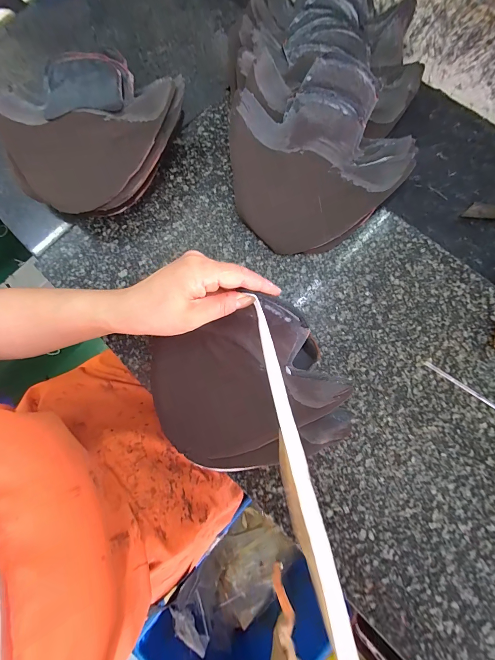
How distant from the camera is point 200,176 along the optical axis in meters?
0.36

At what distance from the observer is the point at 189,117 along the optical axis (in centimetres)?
37.6

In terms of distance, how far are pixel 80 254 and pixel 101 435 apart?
0.739ft

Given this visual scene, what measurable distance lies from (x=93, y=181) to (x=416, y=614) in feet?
1.78

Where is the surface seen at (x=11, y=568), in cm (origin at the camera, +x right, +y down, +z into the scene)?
(-14.0, 14.0, 17.6)

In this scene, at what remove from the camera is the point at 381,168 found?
32.8 cm

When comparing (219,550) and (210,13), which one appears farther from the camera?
(219,550)

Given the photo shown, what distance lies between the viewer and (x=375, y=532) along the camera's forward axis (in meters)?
0.29

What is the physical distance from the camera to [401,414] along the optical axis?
30.6 centimetres

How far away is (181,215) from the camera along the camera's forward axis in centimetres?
35.1

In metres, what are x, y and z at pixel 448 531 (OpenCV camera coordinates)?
(0.190, 0.189, 0.289)

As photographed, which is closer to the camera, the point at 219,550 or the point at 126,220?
the point at 126,220

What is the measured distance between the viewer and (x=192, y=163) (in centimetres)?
36.3

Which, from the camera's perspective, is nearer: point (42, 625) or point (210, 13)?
point (42, 625)

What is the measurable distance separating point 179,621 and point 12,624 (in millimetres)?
663

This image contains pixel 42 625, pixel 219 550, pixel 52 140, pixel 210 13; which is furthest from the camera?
pixel 219 550

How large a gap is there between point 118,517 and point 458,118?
0.63 metres

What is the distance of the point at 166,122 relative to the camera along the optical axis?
31.6 centimetres

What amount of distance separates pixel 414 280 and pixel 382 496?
230 mm

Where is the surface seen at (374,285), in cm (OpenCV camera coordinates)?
(14.5, -5.3, 32.8)

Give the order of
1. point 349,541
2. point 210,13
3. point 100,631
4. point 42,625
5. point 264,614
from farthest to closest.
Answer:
point 264,614 > point 210,13 > point 349,541 > point 100,631 > point 42,625

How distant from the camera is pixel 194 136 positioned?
0.37 meters

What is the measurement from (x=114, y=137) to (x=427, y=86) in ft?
1.43
